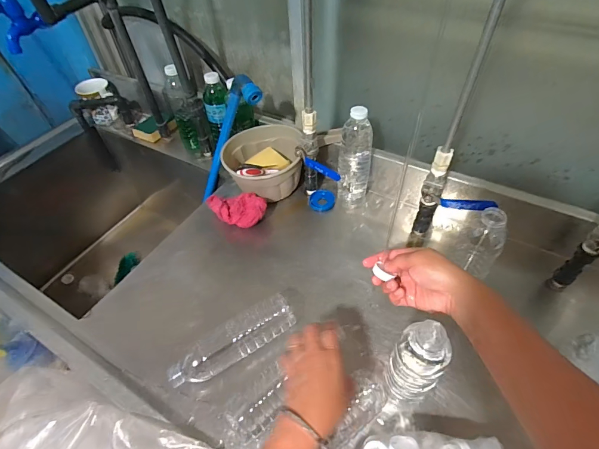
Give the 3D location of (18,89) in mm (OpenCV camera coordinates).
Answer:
(-855, -411, 1051)

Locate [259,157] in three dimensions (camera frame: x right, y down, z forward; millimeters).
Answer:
(-89, -150, 772)

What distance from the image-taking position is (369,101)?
0.743 metres

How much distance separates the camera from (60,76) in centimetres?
115.9

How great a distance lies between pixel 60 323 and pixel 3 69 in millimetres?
848

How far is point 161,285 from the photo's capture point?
0.653 meters

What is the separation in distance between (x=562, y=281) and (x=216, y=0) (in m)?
0.934

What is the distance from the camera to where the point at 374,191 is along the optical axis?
0.765m

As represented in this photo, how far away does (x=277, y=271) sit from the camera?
665mm

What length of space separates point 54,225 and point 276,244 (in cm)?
74.4

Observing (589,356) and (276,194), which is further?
(276,194)

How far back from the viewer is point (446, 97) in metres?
0.647

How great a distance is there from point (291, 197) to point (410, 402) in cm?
45.8

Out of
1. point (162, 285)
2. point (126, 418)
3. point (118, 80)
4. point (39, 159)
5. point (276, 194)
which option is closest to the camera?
point (126, 418)

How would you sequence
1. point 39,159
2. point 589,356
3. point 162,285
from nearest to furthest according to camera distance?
point 589,356
point 162,285
point 39,159

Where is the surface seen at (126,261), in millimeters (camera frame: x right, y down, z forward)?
(-553, 117, 1106)

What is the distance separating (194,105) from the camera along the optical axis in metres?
0.791

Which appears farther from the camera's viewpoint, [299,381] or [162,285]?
[162,285]

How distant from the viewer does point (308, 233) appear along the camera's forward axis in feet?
2.395

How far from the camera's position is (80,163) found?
1.042m

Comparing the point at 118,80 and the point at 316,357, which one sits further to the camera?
the point at 118,80

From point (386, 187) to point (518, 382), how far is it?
483 millimetres

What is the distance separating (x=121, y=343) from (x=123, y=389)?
81mm
